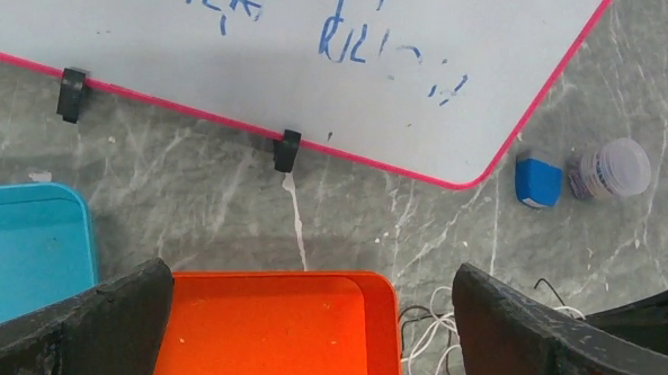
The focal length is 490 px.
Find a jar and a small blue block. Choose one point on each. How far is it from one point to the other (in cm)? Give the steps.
Jar: pixel (611, 169), depth ≈ 47.9 cm
Small blue block: pixel (536, 179), depth ≈ 48.0 cm
Gap in the image plane ≈ 7.5 cm
Depth gap = 48.0 - 47.9 = 0.1 cm
Distance = sqrt(gap in the image plane^2 + depth gap^2) = sqrt(7.5^2 + 0.1^2) = 7.5 cm
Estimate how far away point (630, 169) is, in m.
0.486
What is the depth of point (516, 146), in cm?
50.5
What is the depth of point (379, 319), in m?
0.378
